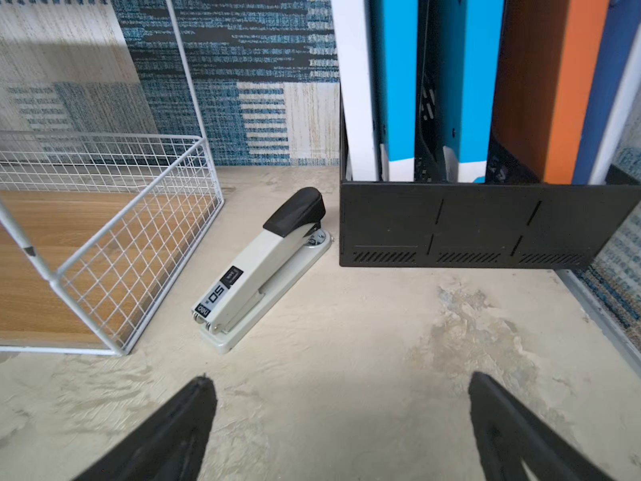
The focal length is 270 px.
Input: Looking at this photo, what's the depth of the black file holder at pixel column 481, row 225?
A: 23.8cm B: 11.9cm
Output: A
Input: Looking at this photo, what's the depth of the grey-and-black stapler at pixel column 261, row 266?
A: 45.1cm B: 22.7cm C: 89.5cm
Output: B
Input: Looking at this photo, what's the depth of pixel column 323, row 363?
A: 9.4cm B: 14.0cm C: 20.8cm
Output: C
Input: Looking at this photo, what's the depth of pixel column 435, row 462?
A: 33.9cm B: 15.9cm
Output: B
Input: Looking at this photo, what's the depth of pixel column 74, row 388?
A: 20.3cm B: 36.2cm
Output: A
